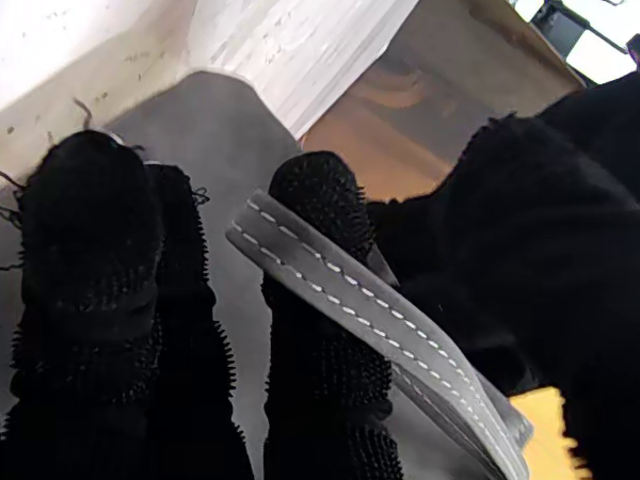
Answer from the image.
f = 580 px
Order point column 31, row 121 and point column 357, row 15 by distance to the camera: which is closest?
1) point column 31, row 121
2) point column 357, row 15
1)
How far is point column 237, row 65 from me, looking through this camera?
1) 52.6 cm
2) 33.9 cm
2)
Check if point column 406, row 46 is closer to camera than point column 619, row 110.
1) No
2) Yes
1)
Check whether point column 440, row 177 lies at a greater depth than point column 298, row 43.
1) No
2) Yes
2)
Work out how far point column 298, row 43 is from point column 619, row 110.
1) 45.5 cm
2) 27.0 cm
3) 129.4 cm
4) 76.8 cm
2)
